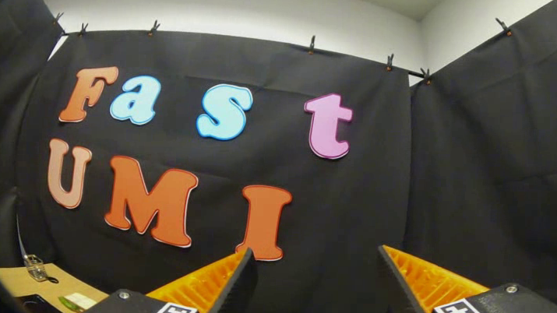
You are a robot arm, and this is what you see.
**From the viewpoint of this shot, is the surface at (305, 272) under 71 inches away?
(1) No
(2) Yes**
2

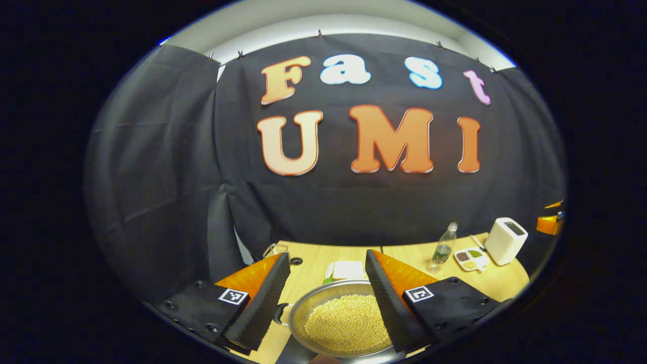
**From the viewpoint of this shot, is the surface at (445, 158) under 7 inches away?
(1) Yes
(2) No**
2

